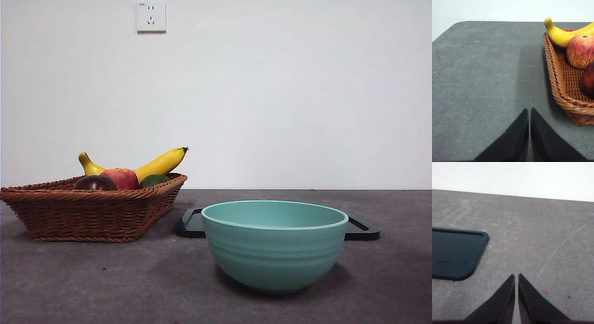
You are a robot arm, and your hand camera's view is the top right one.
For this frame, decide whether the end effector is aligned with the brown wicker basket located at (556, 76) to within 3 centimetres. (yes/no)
No
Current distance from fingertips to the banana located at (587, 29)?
About 34 centimetres from the banana located at (587, 29).
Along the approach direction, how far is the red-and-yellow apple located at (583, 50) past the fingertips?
Approximately 23 centimetres.
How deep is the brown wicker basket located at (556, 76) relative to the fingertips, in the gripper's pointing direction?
14 centimetres.
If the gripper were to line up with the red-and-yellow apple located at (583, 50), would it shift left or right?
It's right for the red-and-yellow apple located at (583, 50).
